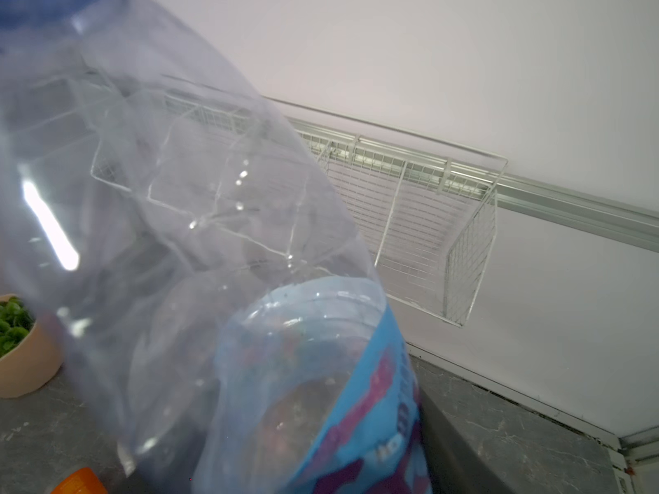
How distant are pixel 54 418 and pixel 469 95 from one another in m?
0.78

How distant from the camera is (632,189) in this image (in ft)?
1.07

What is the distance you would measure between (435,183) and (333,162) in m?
0.15

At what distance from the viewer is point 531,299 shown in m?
0.47

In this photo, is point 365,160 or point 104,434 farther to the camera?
point 104,434

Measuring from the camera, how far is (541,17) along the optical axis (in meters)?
0.26

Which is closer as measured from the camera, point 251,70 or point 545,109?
point 545,109

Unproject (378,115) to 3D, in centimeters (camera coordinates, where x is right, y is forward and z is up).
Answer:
(6.4, 36.8, 16.3)

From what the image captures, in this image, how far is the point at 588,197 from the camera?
344mm

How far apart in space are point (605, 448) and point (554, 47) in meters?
0.65

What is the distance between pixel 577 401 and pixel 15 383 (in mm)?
1000

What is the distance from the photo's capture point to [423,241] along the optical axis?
46.9 centimetres

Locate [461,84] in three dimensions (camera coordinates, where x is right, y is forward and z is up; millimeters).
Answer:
(147, 316, 171)

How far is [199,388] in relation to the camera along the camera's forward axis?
0.27m

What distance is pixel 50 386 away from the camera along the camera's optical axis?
1.582 feet

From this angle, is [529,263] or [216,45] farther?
[529,263]

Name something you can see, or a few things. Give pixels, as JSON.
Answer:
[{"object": "bottle", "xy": [168, 214]}]

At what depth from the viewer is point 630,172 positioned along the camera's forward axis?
31.8 centimetres
